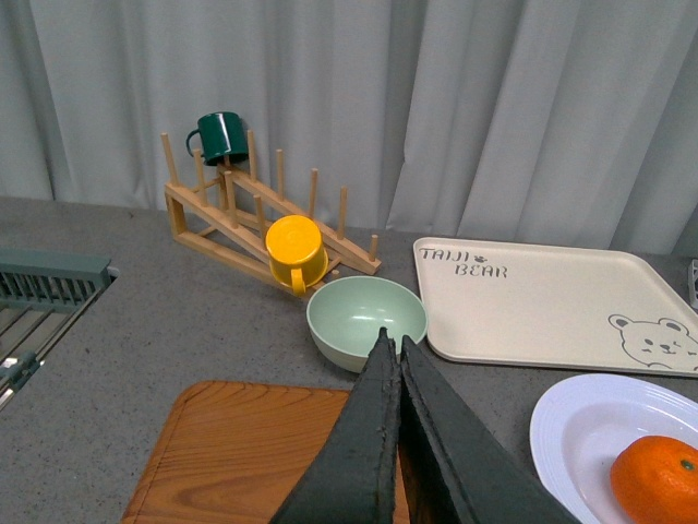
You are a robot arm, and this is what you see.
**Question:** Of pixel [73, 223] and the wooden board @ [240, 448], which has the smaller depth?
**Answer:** It looks like the wooden board @ [240, 448] is nearer.

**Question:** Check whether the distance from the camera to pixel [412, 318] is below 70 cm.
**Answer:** Yep

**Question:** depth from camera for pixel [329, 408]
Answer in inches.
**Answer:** About 17.0 in from the camera.

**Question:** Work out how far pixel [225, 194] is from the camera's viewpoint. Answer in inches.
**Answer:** The depth is 28.7 in.

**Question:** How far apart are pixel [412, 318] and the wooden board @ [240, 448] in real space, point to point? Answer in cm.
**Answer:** ~23.6 cm

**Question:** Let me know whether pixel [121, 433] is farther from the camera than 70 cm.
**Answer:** Nope

